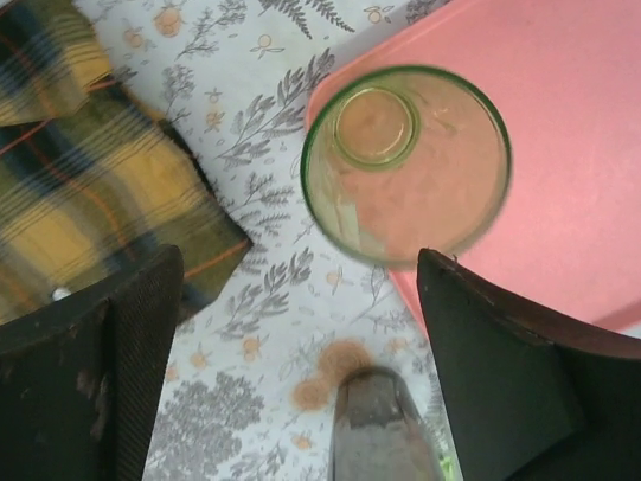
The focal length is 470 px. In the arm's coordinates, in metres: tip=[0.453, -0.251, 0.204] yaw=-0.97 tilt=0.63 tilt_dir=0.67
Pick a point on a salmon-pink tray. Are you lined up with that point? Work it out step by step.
Salmon-pink tray: pixel (565, 37)
Where the gripper would land if it went straight down: (304, 220)
Gap right in the picture ≈ 0.160 m
Gap up in the picture ≈ 0.082 m
Picture right, in the arm's axes = (cos(yaw), sin(yaw)) = (cos(-0.97), sin(-0.97)) = (0.565, -0.825)
Picture up, in the arm's axes = (-sin(yaw), cos(yaw)) = (0.825, 0.565)
Move = gap right · picture right + gap up · picture up = 0.160 · (0.565, -0.825) + 0.082 · (0.825, 0.565) = (0.158, -0.086) m
New position = tip + move = (0.453, -0.251) + (0.158, -0.086) = (0.611, -0.337) m
Distance to move = √(0.158² + (-0.086)²) = 0.180 m
Lined up (within 0.02 m)? 0.180 ≥ 0.02, so no
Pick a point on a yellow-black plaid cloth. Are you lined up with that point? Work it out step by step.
Yellow-black plaid cloth: pixel (81, 185)
Where the gripper would land if it went straight down: (304, 220)
Gap right in the picture ≈ -0.150 m
Gap up in the picture ≈ -0.008 m, after correcting for the viewing angle (in raw pixels, the point is above the landing spot)
Picture right, in the arm's axes = (cos(yaw), sin(yaw)) = (cos(-0.97), sin(-0.97)) = (0.565, -0.825)
Picture up, in the arm's axes = (-sin(yaw), cos(yaw)) = (0.825, 0.565)
Move = gap right · picture right + gap up · picture up = -0.150 · (0.565, -0.825) + (-0.008) · (0.825, 0.565) = (-0.091, 0.119) m
New position = tip + move = (0.453, -0.251) + (-0.091, 0.119) = (0.362, -0.132) m
Distance to move = √((-0.091)² + 0.119²) = 0.150 m
Lined up (within 0.02 m)? 0.150 ≥ 0.02, so no
